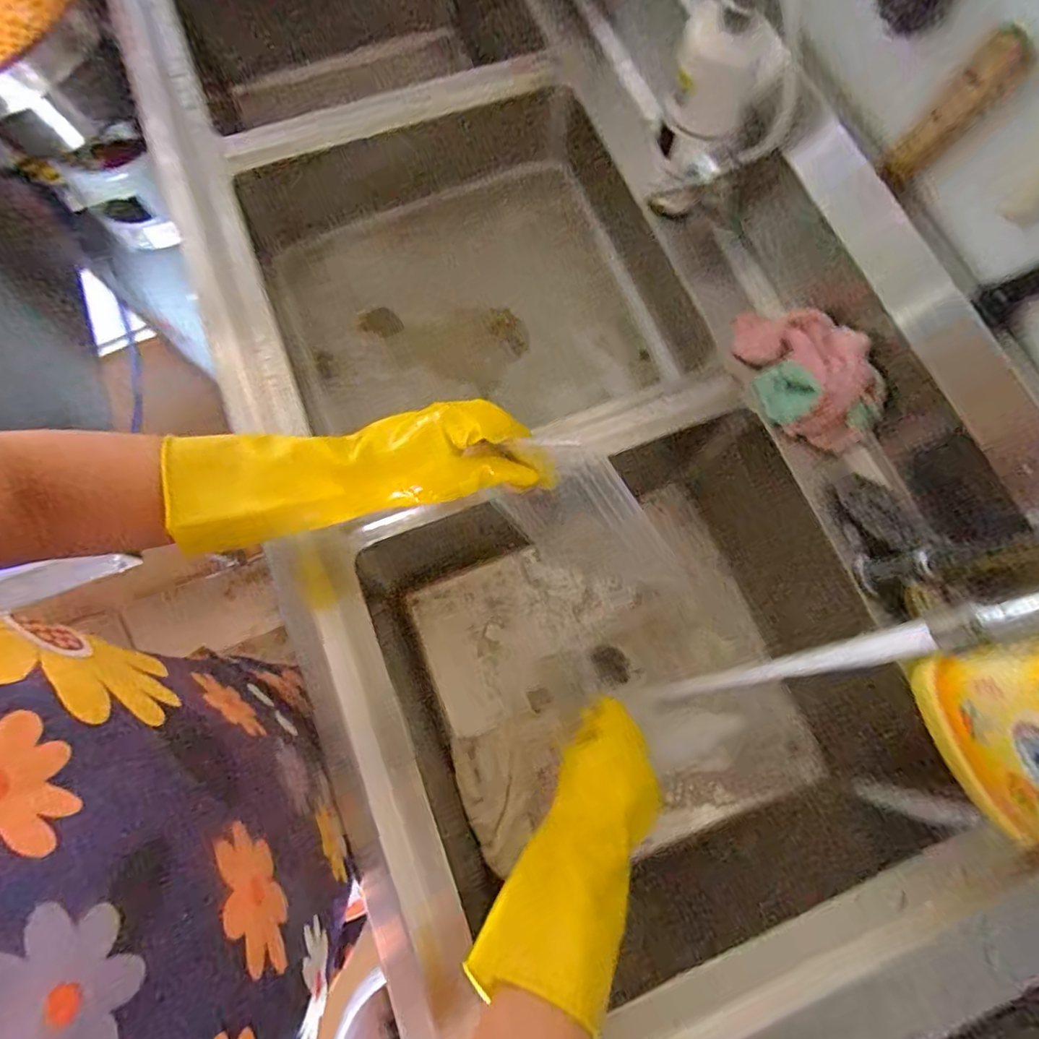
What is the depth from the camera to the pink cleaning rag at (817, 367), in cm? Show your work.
Edges: (750, 382), (885, 383)
Physical size across the line of sight ≈ 12.7 cm
Size in the image = sqrt((885 - 750)^2 + (383 - 382)^2) = 135 px
Focal length ≈ 570 px
Distance = focal length * physical size / size in the image = 570 * 12.7 / 135 = 53.6 cm
